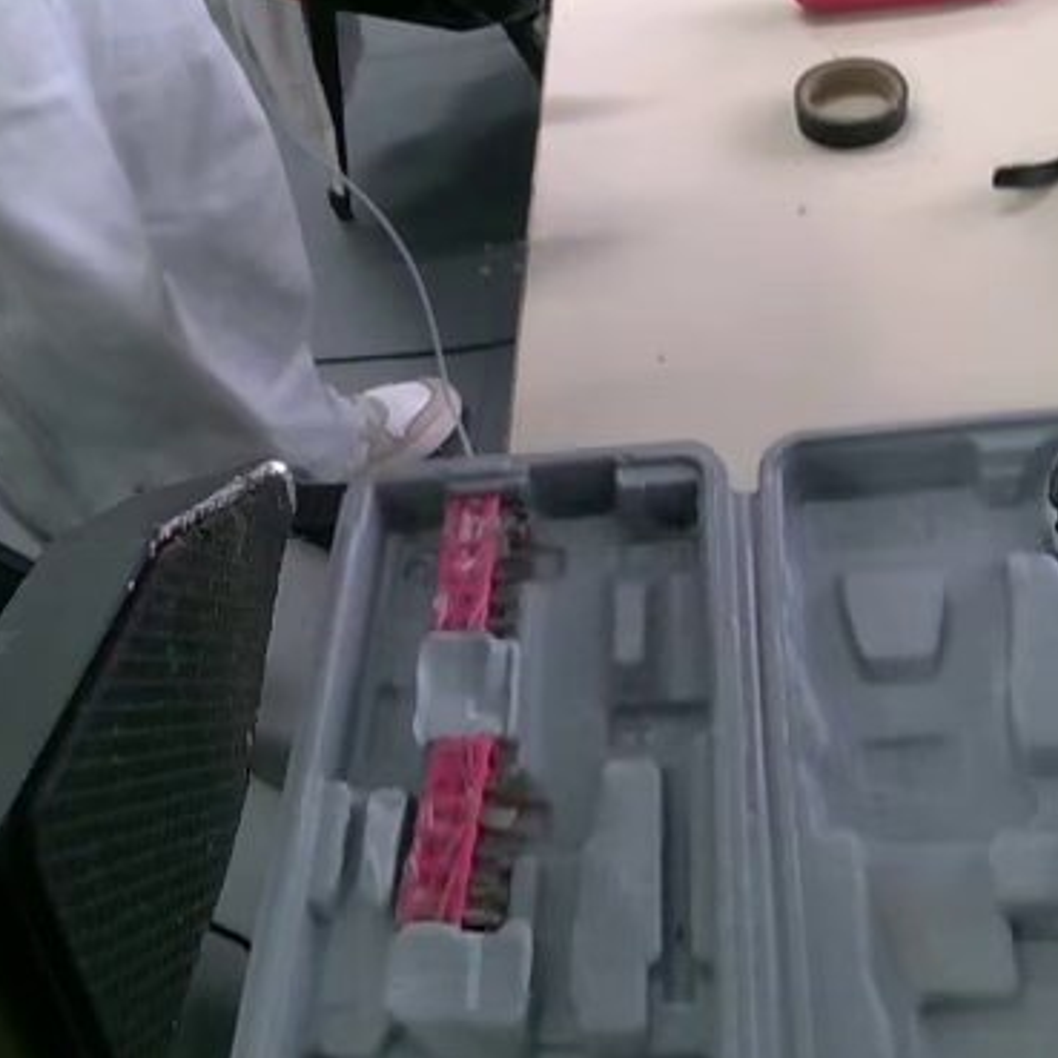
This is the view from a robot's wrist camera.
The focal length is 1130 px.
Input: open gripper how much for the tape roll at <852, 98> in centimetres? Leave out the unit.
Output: 4.3
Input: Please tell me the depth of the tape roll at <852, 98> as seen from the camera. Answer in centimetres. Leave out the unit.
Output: 45.1
